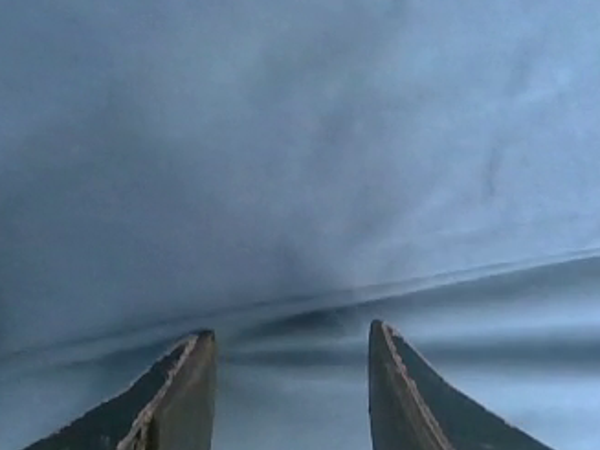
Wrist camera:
the spot at pixel (112, 114) distance to camera:
131 mm
the spot at pixel (123, 225) range from camera:
138 mm
farther one between the spot at pixel (191, 120) and the spot at pixel (393, 427):
the spot at pixel (191, 120)
